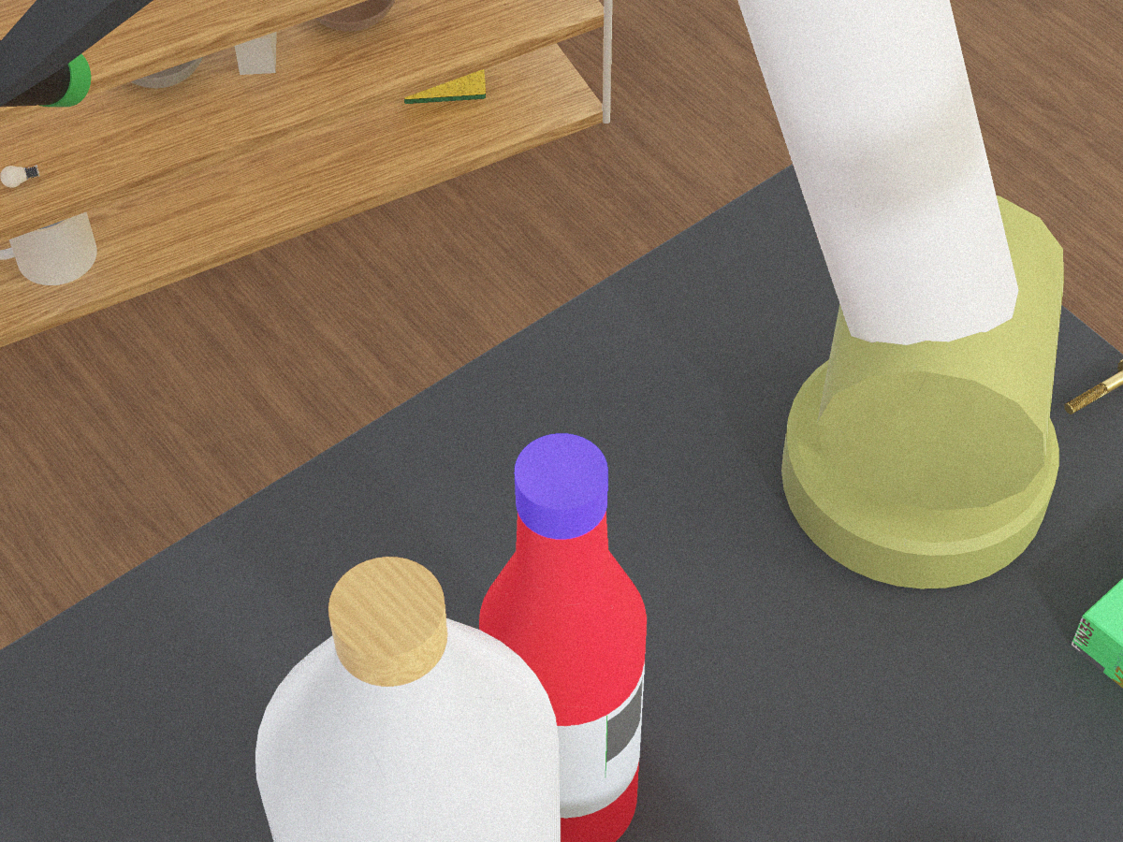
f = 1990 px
- depth reading for the bottle located at [576, 631]: 67.9 centimeters
- point [888, 536] camera depth: 85.7 centimeters
- point [858, 109] camera distance: 69.5 centimeters
- depth of the bolt located at [1096, 392]: 93.4 centimeters
